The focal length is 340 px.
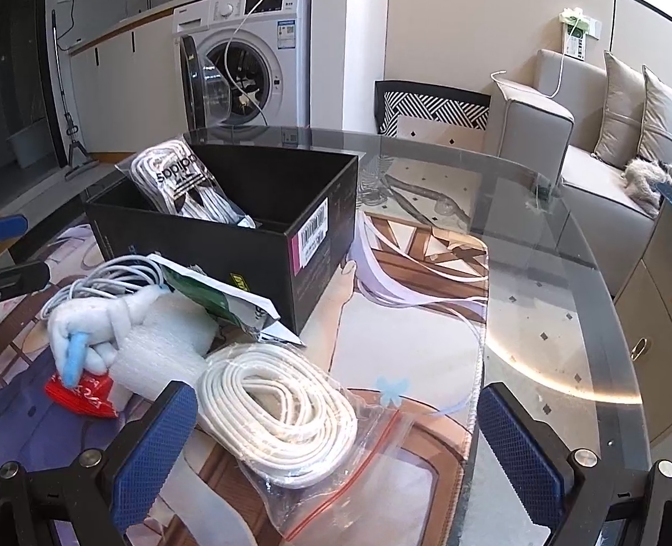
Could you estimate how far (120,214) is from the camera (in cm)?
18.9

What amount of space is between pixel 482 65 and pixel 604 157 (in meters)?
0.667

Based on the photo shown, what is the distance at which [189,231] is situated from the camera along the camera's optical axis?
17.5 cm

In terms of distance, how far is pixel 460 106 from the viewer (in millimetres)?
1377

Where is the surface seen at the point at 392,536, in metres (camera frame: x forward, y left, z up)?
(0.113, -0.025, -0.113)

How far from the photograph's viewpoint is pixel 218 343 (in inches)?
7.48

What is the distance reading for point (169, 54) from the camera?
3.984 ft

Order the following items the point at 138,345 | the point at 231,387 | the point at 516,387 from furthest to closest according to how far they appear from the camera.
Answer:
the point at 516,387, the point at 231,387, the point at 138,345

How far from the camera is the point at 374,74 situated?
129.9 centimetres

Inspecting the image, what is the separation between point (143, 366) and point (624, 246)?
109.2 cm

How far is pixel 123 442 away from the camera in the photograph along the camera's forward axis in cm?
6.6

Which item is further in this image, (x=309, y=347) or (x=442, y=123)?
(x=442, y=123)

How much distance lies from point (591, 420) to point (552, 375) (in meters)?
0.042

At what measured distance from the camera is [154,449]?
0.237 ft

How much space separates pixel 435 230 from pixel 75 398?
0.305m

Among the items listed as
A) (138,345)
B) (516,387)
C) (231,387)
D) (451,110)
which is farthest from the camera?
(451,110)

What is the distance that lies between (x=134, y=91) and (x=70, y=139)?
731 mm

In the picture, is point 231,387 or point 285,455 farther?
point 231,387

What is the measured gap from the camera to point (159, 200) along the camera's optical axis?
24.1cm

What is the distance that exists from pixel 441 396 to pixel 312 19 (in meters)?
1.207

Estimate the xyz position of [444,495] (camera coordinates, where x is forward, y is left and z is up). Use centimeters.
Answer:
(12.7, -5.0, -10.2)

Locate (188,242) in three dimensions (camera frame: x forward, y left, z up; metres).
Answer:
(0.181, 0.084, 0.018)

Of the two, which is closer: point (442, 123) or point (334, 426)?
point (334, 426)
